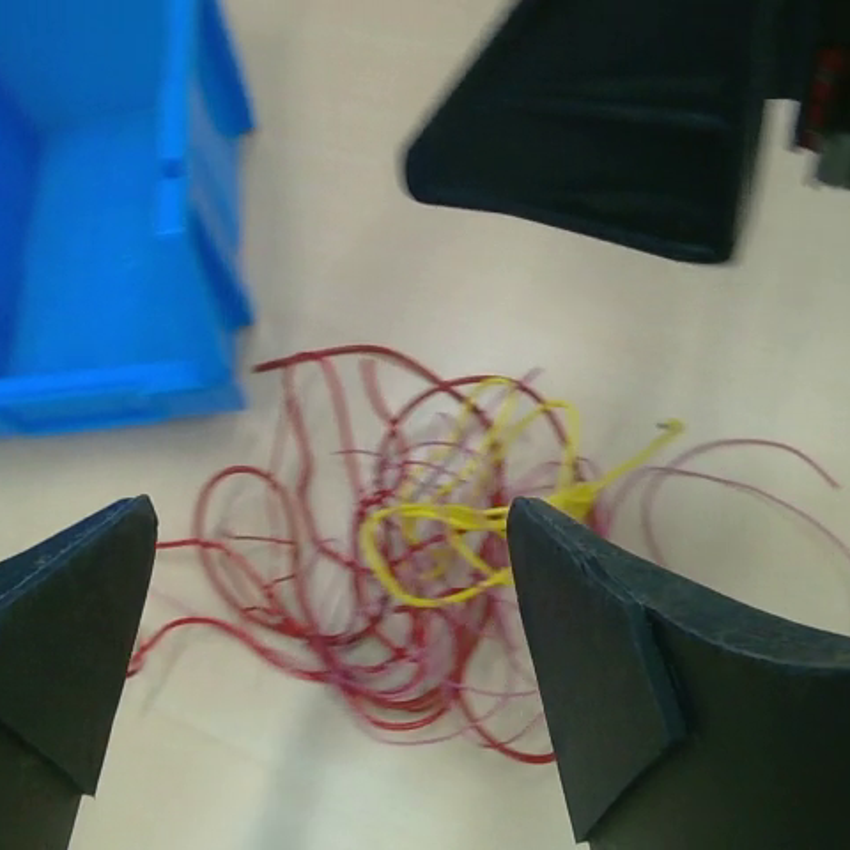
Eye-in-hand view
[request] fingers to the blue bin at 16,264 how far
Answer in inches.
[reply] approximately 12.8 inches
